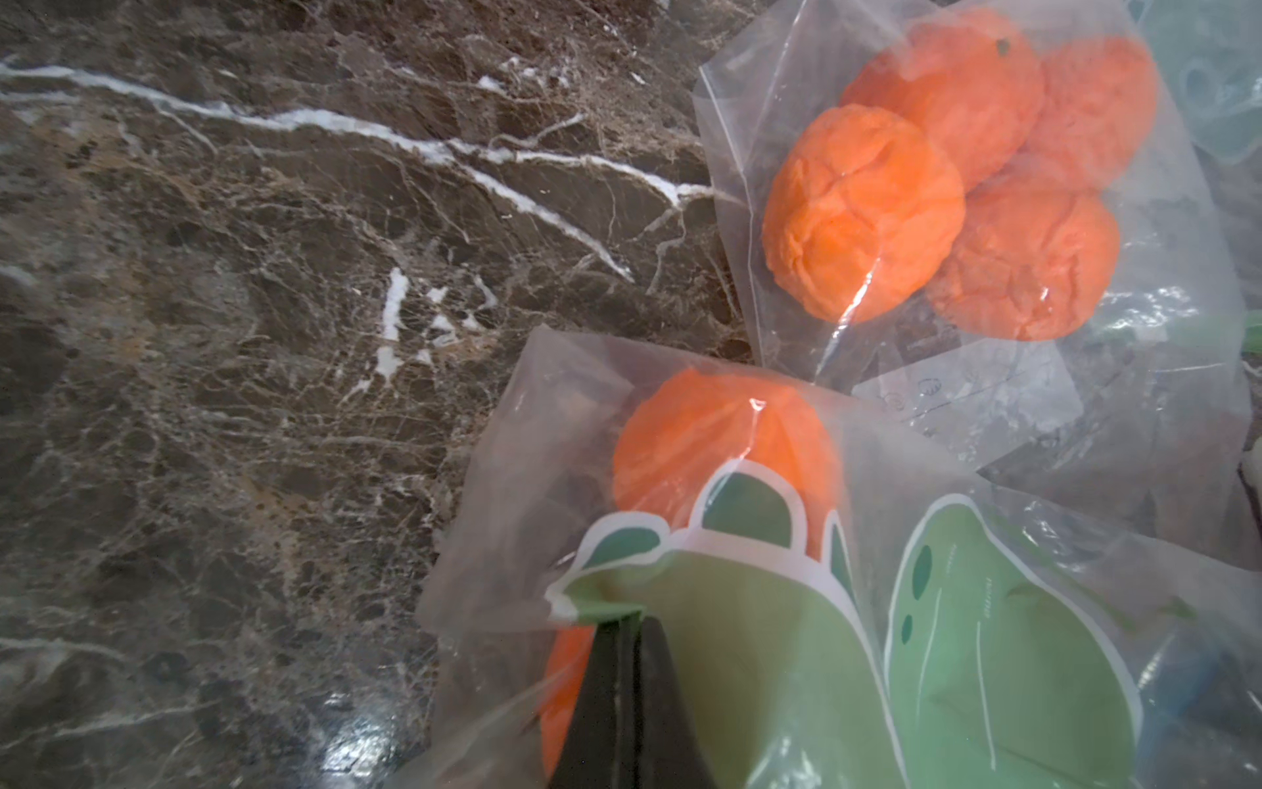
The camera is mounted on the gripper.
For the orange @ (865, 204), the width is six centimetres.
